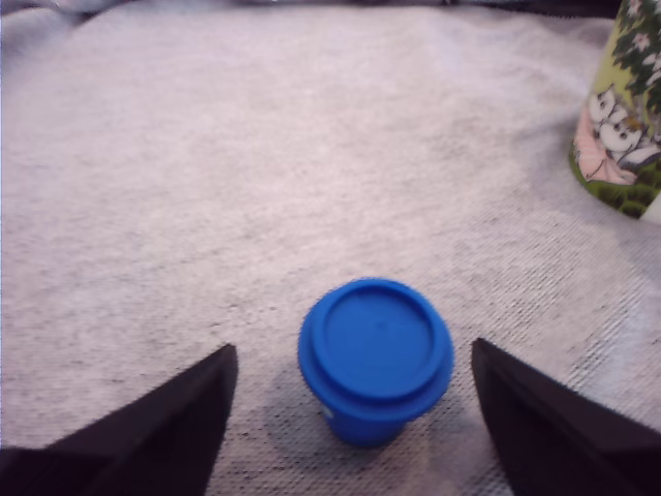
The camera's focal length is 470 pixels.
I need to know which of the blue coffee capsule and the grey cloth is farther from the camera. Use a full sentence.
In terms of distance to the camera, between the blue coffee capsule and the grey cloth the larger belongs to the grey cloth.
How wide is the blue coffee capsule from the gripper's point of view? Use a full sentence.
The real-world width of the blue coffee capsule is close to 0.034 m.
